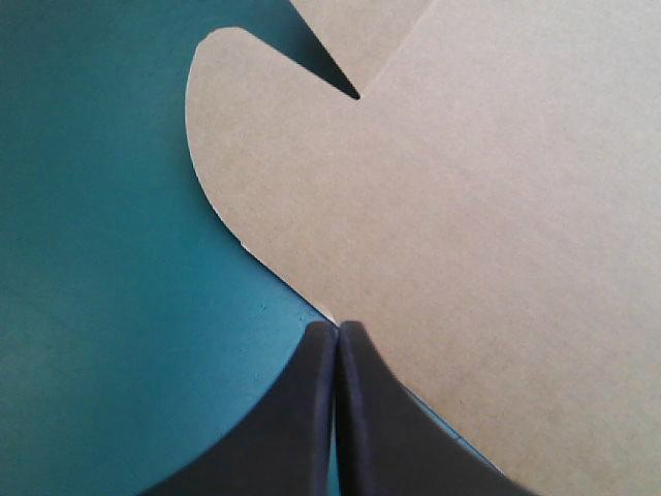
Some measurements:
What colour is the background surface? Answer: The background surface is teal.
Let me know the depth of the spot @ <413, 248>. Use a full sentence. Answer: The photo places the spot @ <413, 248> at a depth of 27.1 cm.
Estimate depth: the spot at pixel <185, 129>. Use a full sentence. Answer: The depth of the spot at pixel <185, 129> is 30.8 cm.
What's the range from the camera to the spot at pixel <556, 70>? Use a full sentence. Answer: From the look of it, the spot at pixel <556, 70> is 30.9 cm from the camera.
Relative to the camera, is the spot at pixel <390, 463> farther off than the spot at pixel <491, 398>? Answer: no
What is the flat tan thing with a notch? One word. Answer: Cardboard
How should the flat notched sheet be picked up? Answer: Gently, by its edge, without bending it.
